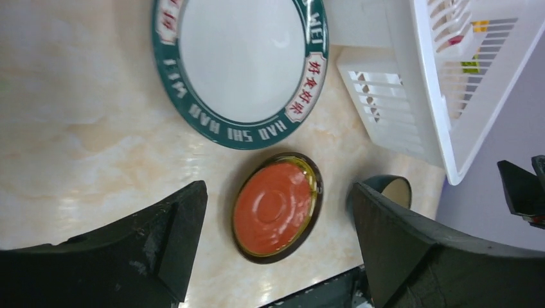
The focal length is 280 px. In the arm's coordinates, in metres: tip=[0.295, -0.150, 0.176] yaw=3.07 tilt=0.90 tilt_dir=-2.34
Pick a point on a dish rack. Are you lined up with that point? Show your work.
Dish rack: at (432, 83)
Where the gripper would land, going straight down: (173, 145)
Gap right in the image ≈ 0.198 m
Gap up in the image ≈ 0.059 m
Image right, in the arm's axes = (cos(yaw), sin(yaw)) = (cos(3.07), sin(3.07)) = (-0.997, 0.072)
Image up, in the arm's axes = (-sin(yaw), cos(yaw)) = (-0.072, -0.997)
Move = gap right × image right + gap up × image up = 0.198 × (-0.997, 0.072) + 0.059 × (-0.072, -0.997) = (-0.202, -0.045) m
New position = tip + move = (0.295, -0.150) + (-0.202, -0.045) = (0.093, -0.195) m
Distance to move = √((-0.202)² + (-0.045)²) = 0.207 m
Lined up (within 0.02 m)? 0.207 ≥ 0.02, so no
